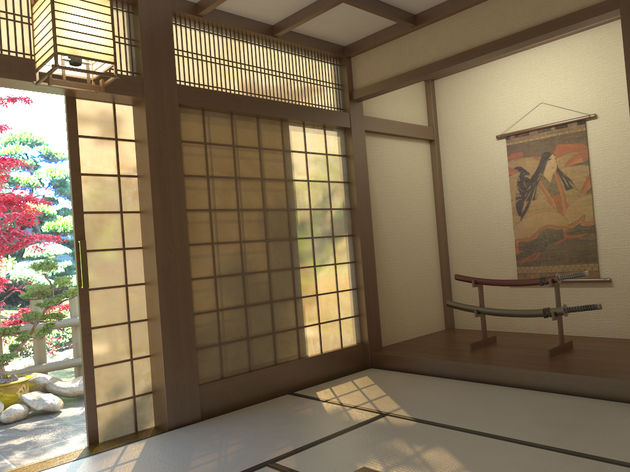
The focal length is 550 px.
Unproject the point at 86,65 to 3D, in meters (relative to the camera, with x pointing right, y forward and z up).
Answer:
(-0.86, 2.06, 0.64)

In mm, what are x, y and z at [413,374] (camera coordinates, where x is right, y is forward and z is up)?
(833, 4601, -1170)

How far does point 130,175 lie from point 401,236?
2856 millimetres

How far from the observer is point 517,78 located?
17.6ft

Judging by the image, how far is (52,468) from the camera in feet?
10.1

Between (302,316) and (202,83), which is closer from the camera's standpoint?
(202,83)

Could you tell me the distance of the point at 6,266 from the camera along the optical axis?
8755 mm

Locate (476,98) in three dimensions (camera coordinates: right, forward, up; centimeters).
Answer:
(169, 571, 144)

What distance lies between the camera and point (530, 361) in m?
4.21

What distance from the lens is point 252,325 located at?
14.0 feet

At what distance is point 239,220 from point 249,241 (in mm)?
187

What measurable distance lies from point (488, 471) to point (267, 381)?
205cm

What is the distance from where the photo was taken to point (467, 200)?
5.83 meters

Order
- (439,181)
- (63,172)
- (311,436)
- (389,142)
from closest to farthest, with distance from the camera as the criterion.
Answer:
(311,436)
(389,142)
(439,181)
(63,172)

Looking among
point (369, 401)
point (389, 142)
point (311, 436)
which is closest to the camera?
point (311, 436)

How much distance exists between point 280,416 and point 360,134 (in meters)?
2.69

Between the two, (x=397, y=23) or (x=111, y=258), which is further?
(x=397, y=23)

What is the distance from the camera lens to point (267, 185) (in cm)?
446

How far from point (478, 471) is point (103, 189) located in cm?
281

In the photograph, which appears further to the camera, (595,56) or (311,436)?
(595,56)

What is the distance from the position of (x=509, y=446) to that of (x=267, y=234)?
7.79 ft

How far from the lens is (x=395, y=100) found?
18.7ft

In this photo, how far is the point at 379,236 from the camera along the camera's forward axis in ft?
17.6
